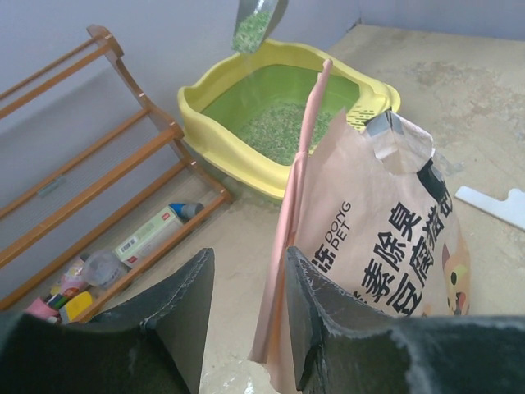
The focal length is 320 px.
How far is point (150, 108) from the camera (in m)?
0.542
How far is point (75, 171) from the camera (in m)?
0.548
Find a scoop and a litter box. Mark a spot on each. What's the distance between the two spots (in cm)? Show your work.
Scoop: pixel (259, 16), depth ~ 45.4 cm
Litter box: pixel (247, 103), depth ~ 71.6 cm
Difference across the image ~ 5.6 cm
Depth difference = 71.6 - 45.4 = 26.2 cm
Distance = sqrt(difference across the image**2 + depth difference**2) = sqrt(5.6**2 + 26.2**2) = 26.8 cm
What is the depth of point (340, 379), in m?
0.058
